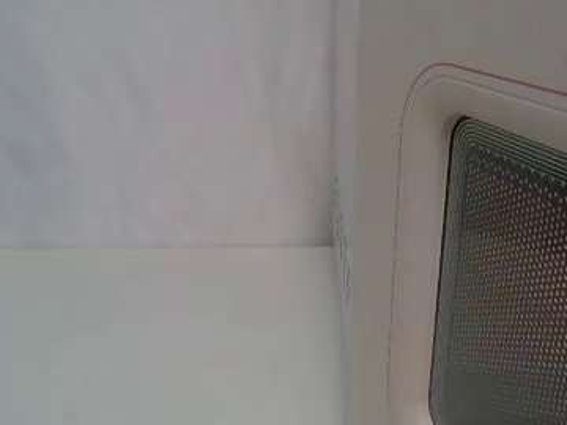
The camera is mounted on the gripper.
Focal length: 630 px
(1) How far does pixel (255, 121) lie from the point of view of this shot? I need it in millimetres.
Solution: 545 mm
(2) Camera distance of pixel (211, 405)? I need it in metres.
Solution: 0.372 m
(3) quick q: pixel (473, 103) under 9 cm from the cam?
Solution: no
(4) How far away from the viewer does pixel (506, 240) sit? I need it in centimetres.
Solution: 18.5 cm
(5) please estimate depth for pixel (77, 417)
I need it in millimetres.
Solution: 368 mm
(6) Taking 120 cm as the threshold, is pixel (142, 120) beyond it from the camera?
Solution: no
